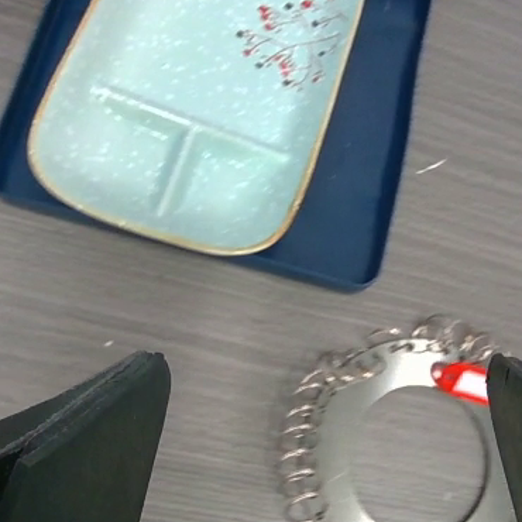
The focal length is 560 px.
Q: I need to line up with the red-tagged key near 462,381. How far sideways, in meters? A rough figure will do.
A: Right by 0.07m.
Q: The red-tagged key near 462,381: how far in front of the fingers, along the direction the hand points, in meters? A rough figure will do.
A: 0.09m.
